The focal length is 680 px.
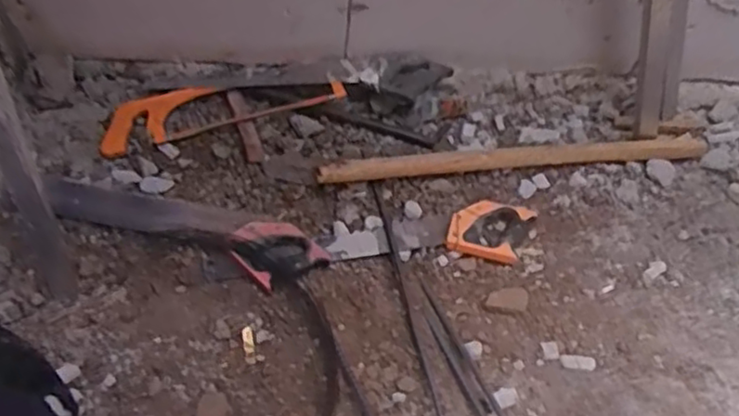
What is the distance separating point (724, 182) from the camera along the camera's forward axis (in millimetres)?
1288

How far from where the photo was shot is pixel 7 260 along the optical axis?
41.37 inches

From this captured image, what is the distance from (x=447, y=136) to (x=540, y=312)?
37.9 centimetres

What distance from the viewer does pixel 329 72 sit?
4.132ft

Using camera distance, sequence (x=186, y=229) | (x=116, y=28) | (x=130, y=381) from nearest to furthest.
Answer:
(x=130, y=381)
(x=186, y=229)
(x=116, y=28)

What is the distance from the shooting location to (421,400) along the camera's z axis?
963 millimetres

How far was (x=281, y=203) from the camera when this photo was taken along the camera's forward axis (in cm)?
115.2

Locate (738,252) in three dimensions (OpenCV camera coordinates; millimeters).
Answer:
(646, 77, 1184)

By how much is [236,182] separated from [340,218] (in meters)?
0.192

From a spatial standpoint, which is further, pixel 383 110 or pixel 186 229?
pixel 383 110

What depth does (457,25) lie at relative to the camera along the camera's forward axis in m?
1.241

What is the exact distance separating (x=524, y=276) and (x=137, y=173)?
0.673 meters

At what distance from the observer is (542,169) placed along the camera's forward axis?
1.242 m

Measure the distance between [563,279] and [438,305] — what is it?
21.7cm

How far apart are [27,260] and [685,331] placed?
3.400ft

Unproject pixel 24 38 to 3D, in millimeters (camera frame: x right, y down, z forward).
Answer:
(-616, -302, 1208)

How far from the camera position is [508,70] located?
4.368 feet

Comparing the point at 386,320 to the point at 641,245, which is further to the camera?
the point at 641,245

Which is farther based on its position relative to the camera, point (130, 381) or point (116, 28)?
point (116, 28)

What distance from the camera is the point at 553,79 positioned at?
136.5cm

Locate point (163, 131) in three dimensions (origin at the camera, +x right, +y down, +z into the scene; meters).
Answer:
(-0.367, -0.137, 1.207)

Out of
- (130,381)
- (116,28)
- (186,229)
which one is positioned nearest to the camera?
(130,381)

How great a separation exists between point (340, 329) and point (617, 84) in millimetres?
789
